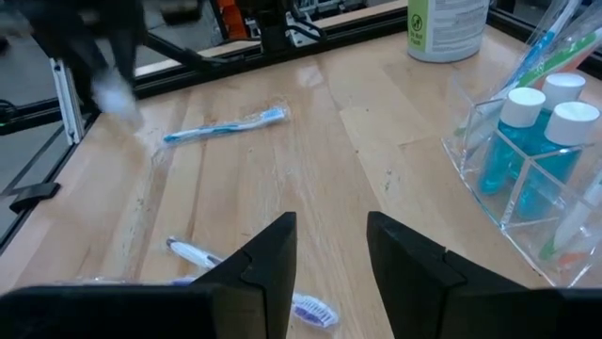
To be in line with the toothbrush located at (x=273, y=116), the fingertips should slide 2 in left.
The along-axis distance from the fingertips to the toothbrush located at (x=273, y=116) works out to 13 in.
